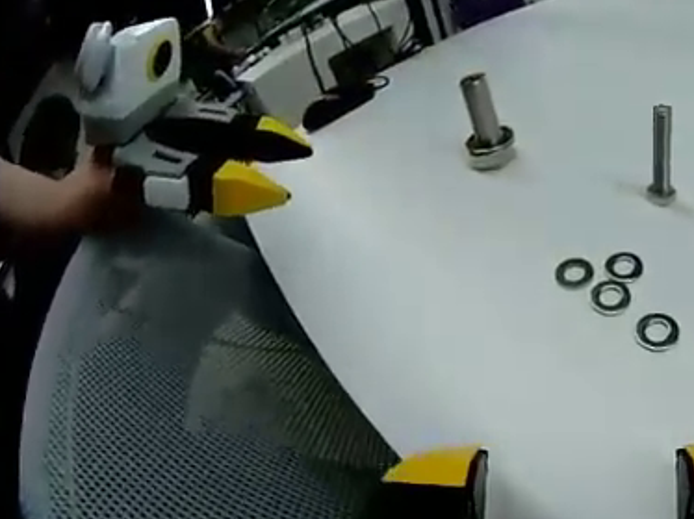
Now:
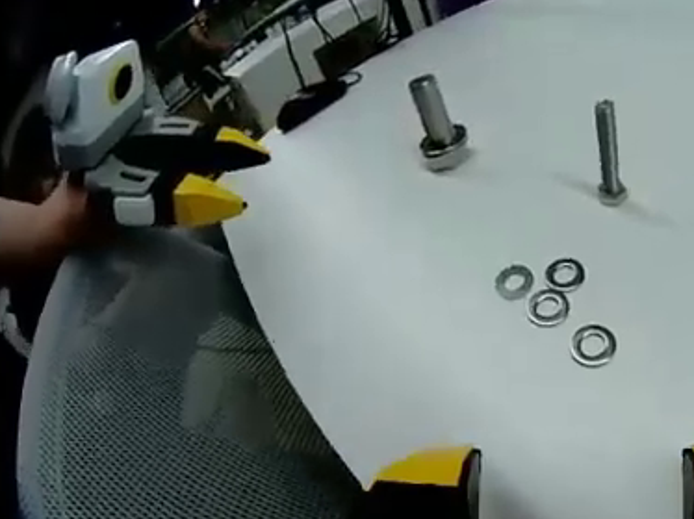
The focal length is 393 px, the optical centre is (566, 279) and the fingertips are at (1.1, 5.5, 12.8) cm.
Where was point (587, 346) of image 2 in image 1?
[652, 332]
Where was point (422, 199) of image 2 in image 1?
[466, 196]
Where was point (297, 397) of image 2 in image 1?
[330, 388]
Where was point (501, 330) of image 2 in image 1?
[559, 320]
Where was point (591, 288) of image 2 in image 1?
[649, 280]
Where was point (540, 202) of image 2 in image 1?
[592, 201]
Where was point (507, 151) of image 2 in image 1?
[553, 152]
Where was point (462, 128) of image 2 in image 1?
[508, 130]
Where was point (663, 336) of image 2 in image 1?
out of view
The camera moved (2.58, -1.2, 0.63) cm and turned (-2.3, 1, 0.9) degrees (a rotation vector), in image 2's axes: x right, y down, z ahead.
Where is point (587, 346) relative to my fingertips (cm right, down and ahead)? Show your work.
Same point in image 1: (652, 332)
Lens distortion: small
Corrected for the turn = (652, 332) rotated by (2.3, -1, -0.9) degrees = (645, 315)
Parallax in x = 645 - 587 = 58 px
Pixels from centre = 645 - 566 = 79 px
Depth = (focal length * move right - pixels from centre * move ahead) / parallax = (393 * 2.58 - 79 * 0.63) / 58 = (1013.94 - 49.77) / 58 = 964.17 / 58 = 16.6 cm
Right of the camera = (x - centre x) * depth / focal length = (587 - 566) * 16.6 / 393 = 0.9 cm
Down from the camera = (y - centre y) * depth / focal length = (346 - 279) * 16.6 / 393 = 2.8 cm
Offset = (right, down, depth) - fingertips = (0.9, 2.8, 16.6) - (1.1, 5.5, 12.8) = (-0.2, -2.7, 3.8) cm
Would the fingertips close on that exact spot? no
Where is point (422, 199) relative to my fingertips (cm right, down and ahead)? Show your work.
Same point in image 1: (466, 196)
Lens distortion: too large to triangulate
Estimated depth ~ 24.7 cm
Right of the camera ~ -9.7 cm
Down from the camera ~ -5.4 cm
Offset = (right, down, depth) - fingertips = (-9.7, -5.4, 24.7) - (1.1, 5.5, 12.8) = (-10.8, -10.9, 11.9) cm
Would the fingertips close on that exact spot? no
